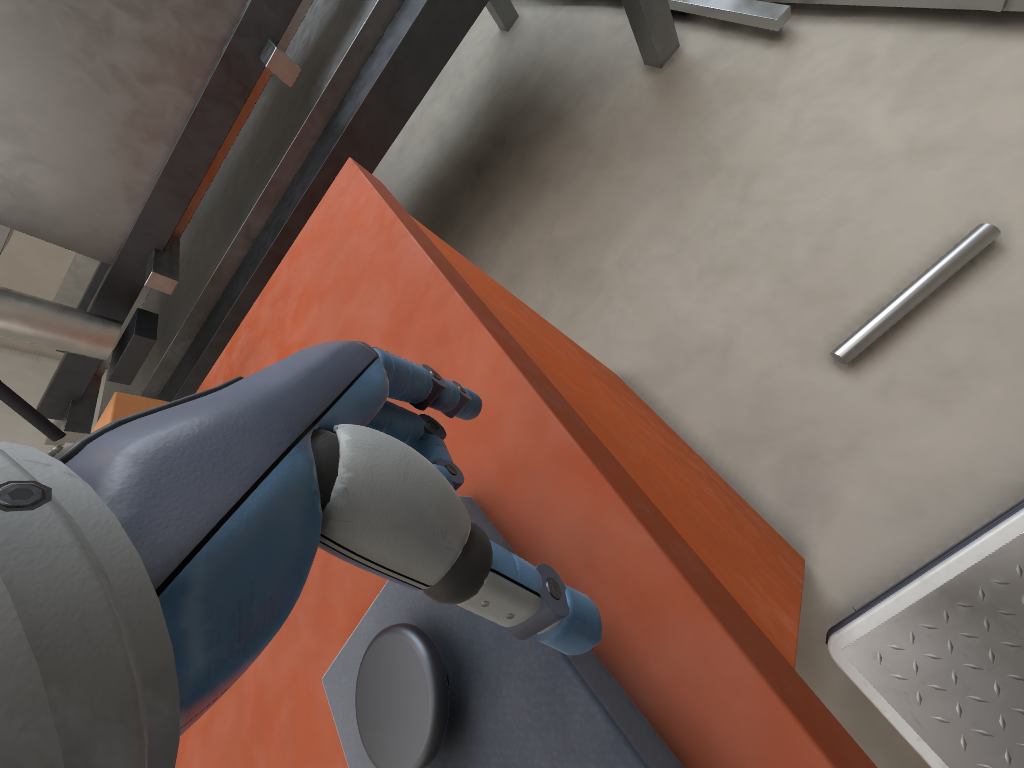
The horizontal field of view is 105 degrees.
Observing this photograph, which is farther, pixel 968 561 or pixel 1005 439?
pixel 1005 439

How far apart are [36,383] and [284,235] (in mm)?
2885

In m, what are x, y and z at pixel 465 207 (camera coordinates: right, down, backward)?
(-0.223, -0.845, -1.888)

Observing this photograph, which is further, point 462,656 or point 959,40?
point 959,40

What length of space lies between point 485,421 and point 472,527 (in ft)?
0.491

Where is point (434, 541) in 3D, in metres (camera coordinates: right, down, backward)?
(-0.016, 0.032, -0.081)

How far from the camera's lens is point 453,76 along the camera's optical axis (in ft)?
7.609

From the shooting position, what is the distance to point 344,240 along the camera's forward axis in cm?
43.2

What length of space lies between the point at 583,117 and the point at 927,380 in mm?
1434

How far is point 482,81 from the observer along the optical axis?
83.18 inches

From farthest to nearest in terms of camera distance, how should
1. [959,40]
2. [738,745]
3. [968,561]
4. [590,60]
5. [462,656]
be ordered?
[590,60] > [959,40] > [968,561] > [462,656] > [738,745]

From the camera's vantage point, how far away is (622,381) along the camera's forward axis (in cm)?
113.1

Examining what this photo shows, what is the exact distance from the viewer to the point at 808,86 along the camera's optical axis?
1.094 meters

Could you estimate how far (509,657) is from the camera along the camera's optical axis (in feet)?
0.556

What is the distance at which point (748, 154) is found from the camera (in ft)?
3.743

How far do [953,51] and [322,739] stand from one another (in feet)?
5.465

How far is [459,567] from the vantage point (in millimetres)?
86

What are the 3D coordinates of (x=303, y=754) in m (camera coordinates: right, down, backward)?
(-0.135, 0.240, -0.256)

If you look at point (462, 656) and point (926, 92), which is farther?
point (926, 92)

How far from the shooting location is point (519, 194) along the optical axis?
1.683m

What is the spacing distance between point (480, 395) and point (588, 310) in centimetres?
112.9

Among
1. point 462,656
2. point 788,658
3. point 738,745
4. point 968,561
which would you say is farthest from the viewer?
point 968,561

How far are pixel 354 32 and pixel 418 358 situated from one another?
1.296 m
